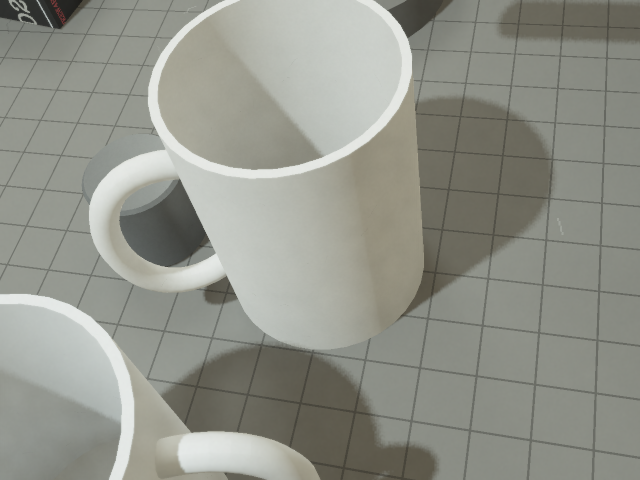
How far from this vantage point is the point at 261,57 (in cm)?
27.9

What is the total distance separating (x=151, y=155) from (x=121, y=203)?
0.02 m

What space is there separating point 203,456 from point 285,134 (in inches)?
6.24

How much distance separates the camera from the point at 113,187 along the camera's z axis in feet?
0.80

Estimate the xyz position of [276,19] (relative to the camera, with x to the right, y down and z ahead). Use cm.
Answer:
(-1.5, -7.6, 26.7)

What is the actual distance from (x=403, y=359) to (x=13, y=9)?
30.9 cm

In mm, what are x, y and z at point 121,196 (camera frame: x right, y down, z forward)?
(-64, -14, 246)

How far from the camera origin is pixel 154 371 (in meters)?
0.31

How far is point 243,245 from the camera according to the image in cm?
25.0

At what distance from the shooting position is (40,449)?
27.3cm

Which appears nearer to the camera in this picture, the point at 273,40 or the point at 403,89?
the point at 403,89

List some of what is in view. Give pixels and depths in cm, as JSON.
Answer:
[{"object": "mug", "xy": [276, 110], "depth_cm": 30.2}]

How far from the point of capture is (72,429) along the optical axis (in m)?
0.28

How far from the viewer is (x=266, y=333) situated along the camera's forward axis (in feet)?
1.03

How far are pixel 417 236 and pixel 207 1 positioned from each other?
223mm

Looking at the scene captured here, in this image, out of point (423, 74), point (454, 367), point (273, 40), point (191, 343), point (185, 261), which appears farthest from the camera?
point (423, 74)

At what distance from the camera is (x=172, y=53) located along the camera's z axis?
0.25m

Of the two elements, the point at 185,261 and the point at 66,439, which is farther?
the point at 185,261
